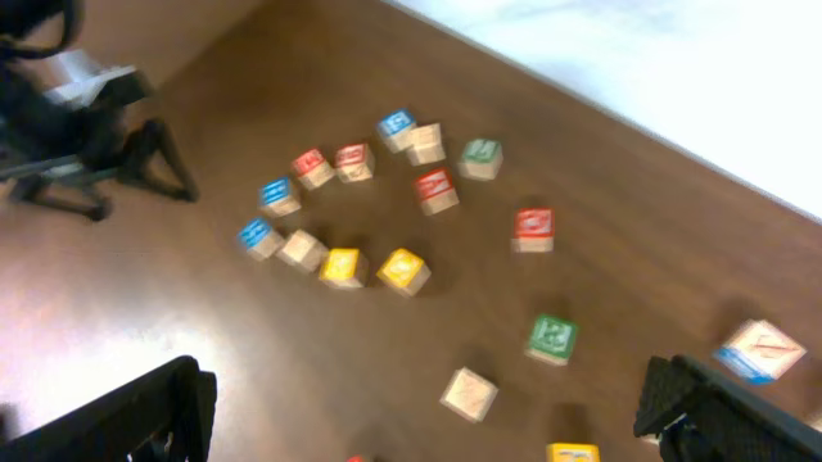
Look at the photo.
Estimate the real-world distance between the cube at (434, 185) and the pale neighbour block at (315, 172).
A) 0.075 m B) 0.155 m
B) 0.155 m
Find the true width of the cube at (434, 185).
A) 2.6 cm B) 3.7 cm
B) 3.7 cm
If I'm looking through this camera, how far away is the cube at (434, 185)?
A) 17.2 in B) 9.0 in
A) 17.2 in
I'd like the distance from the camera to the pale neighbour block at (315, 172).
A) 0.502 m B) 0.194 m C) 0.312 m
A) 0.502 m
